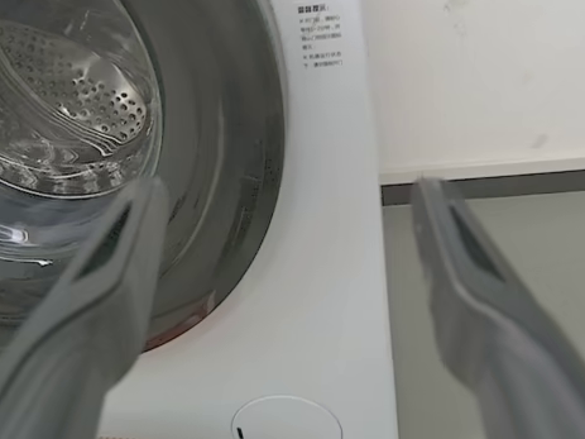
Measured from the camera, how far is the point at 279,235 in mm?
533

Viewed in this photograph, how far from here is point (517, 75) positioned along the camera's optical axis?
1049 millimetres

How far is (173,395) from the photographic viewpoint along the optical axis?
64.6 centimetres

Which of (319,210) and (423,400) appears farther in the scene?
(423,400)

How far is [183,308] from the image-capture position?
0.510 meters

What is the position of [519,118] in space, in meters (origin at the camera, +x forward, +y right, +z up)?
(1.090, 0.397, 0.178)

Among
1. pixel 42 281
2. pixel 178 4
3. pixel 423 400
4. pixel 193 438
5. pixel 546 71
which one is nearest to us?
pixel 178 4

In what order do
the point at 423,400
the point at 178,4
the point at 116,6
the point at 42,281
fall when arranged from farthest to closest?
1. the point at 423,400
2. the point at 42,281
3. the point at 116,6
4. the point at 178,4

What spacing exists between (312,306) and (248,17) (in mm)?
282

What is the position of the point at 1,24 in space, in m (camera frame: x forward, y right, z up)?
(0.496, -0.241, 0.160)

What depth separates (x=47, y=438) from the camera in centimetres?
7.1

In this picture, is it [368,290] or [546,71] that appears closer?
[368,290]

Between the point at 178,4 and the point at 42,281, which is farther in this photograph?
the point at 42,281

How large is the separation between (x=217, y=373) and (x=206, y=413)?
0.058 m

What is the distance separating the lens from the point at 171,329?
523 millimetres

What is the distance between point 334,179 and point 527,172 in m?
0.743

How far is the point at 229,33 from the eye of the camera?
391 millimetres

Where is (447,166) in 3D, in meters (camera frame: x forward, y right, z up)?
(1.134, 0.280, 0.097)

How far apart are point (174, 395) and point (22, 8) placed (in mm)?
395

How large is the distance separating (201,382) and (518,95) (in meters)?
0.748

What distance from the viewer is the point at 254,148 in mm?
430

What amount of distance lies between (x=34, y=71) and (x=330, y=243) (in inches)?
11.56

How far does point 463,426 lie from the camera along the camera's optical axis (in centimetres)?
75.3
